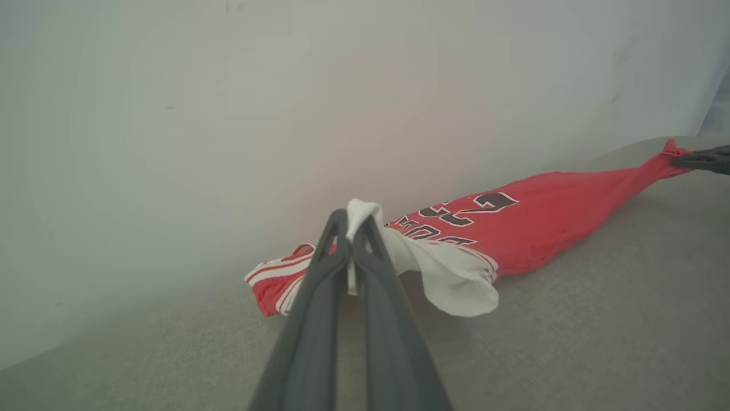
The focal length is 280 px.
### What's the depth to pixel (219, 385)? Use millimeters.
approx. 192 millimeters

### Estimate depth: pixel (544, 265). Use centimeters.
approx. 24.1 centimeters

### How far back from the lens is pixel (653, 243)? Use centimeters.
approx. 24.2 centimeters

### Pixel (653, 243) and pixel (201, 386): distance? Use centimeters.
approx. 39.3 centimeters

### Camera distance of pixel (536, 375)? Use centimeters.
approx. 16.6 centimeters

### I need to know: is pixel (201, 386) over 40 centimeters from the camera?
no

